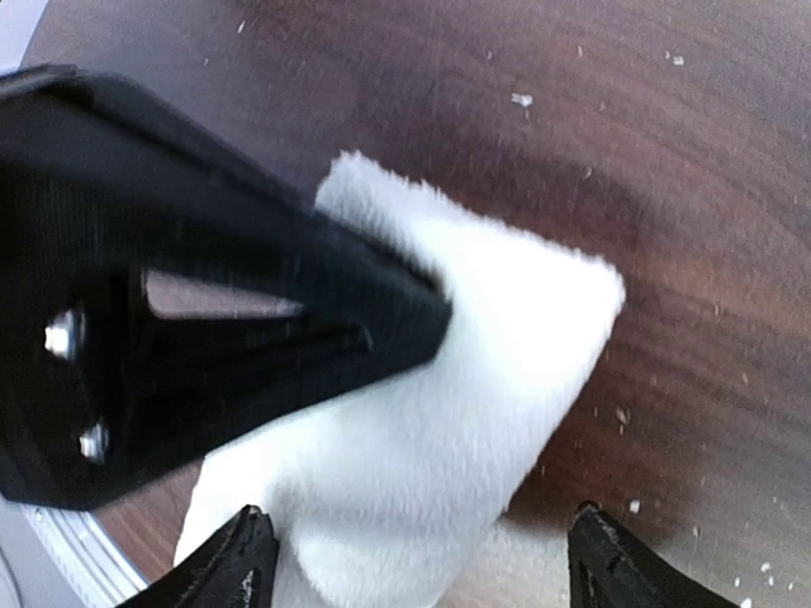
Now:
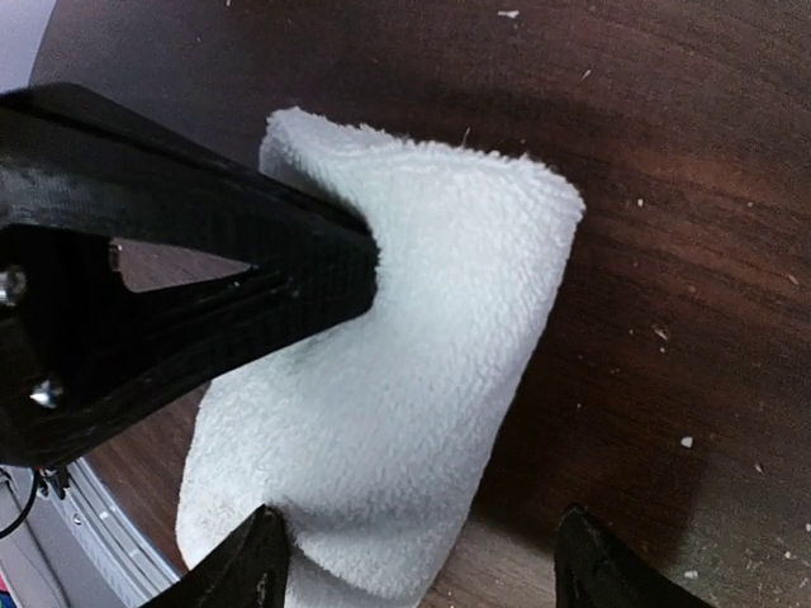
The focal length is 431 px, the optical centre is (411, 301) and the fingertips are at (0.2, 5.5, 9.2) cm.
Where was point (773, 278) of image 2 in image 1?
[727, 376]
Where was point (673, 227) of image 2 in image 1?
[645, 325]
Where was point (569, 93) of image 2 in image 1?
[570, 188]
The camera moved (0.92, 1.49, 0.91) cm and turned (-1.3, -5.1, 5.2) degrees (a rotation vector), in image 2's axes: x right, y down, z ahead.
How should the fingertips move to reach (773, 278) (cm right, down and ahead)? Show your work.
Match in image 1: (727, 376)
Lens distortion: too large to triangulate
Depth ≈ 7.4 cm
Right of the camera ≈ 8.2 cm
Down from the camera ≈ -0.5 cm
Offset = (right, down, depth) - fingertips = (8.2, -0.5, 7.4) - (0.2, 5.5, 9.2) = (8.0, -6.0, -1.8) cm
If I closed now, would that point be between the fingertips? no
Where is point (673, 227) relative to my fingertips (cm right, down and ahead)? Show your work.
Match in image 1: (645, 325)
Lens distortion: too large to triangulate
Depth ≈ 8.4 cm
Right of the camera ≈ 5.9 cm
Down from the camera ≈ -1.7 cm
Offset = (right, down, depth) - fingertips = (5.9, -1.7, 8.4) - (0.2, 5.5, 9.2) = (5.7, -7.2, -0.8) cm
If I closed now, would that point be between the fingertips? no
